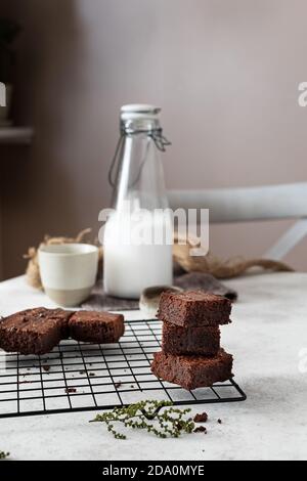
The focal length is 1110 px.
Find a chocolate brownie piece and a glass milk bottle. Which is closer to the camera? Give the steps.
Chocolate brownie piece: pixel (192, 368), depth: about 109.3 cm
Glass milk bottle: pixel (138, 209), depth: about 148.2 cm
Comparison: 109.3 < 148.2
Closer to the camera: chocolate brownie piece
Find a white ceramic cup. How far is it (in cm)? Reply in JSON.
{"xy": [69, 271], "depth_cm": 143.7}
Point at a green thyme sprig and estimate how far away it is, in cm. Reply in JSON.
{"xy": [148, 419], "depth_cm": 105.8}
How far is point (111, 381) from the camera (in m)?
1.149
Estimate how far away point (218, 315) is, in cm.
113.0
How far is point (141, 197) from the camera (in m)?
1.481
